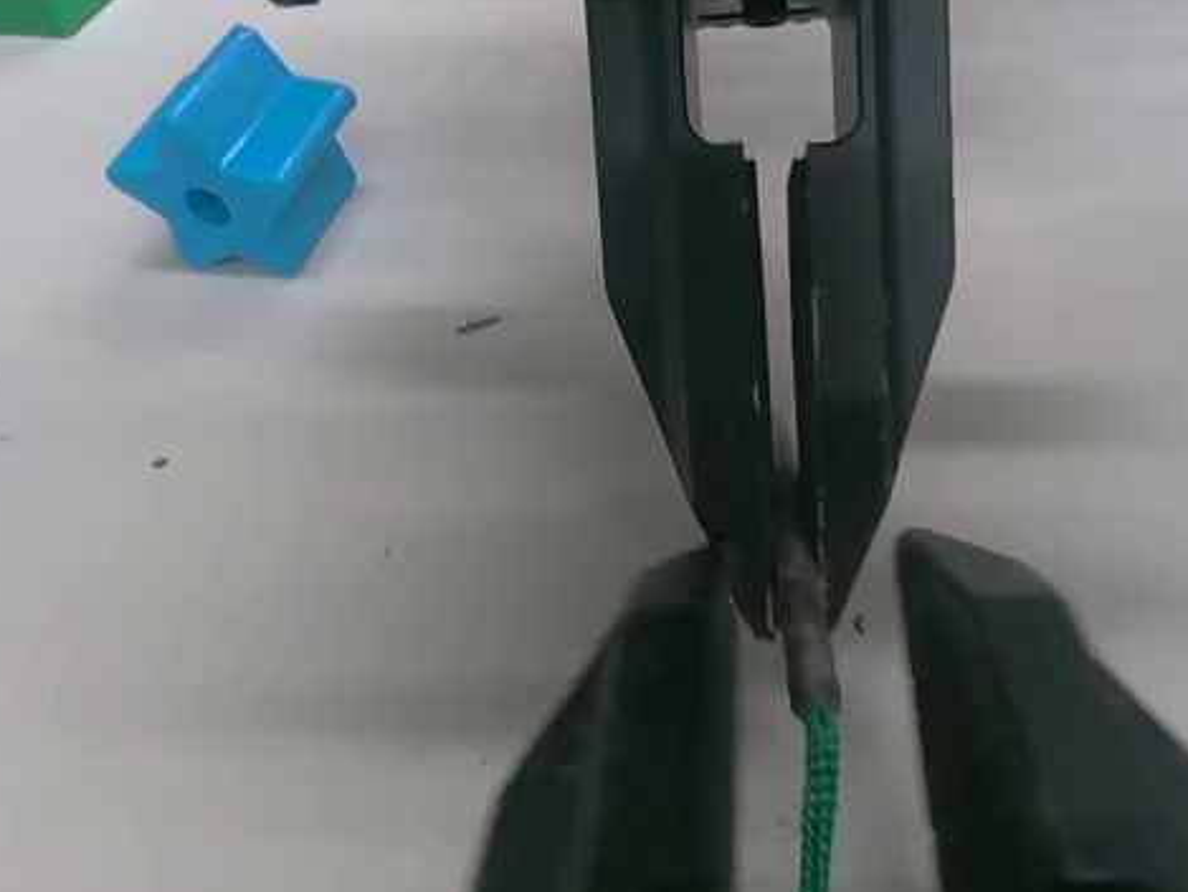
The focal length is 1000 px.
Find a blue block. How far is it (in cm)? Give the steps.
Location: (234, 112)
Edge pixels: (177, 248), (323, 79)
Size in the image = √((323 - 177)² + (248 - 79)²) = 223 px
True size ≈ 3.8 cm
Depth = focal length · true size / size in the image = 1000 · 3.8 / 223 = 17.0 cm
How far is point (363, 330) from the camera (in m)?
0.16
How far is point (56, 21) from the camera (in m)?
0.22
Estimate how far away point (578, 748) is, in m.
0.07
